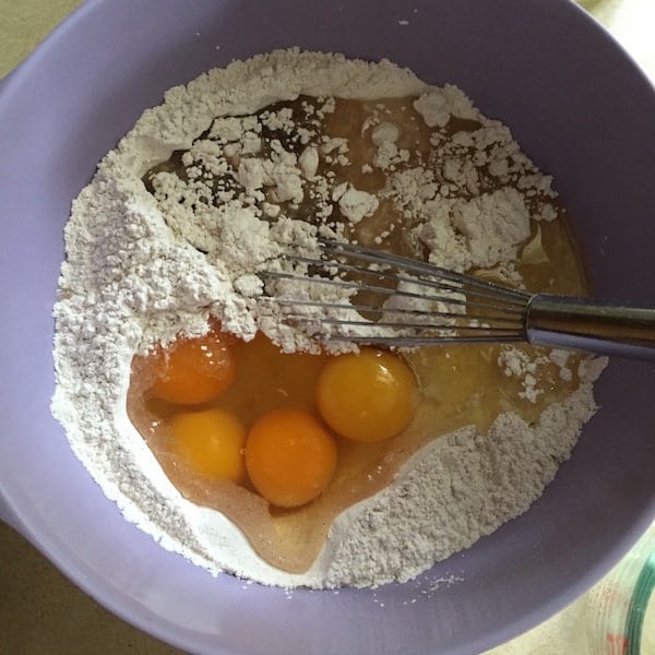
Query: Distance from camera to the raw egg at (289, 456): does it exceed 90cm?
Result: no
Query: Distance from camera to the whisk wires: does it exceed 100cm?
Result: no
Query: Distance from camera to the point at (537, 280): does it exceed 120cm?
Result: no
Query: Distance from camera to the point at (386, 554): does it exceed 36cm?
Result: yes
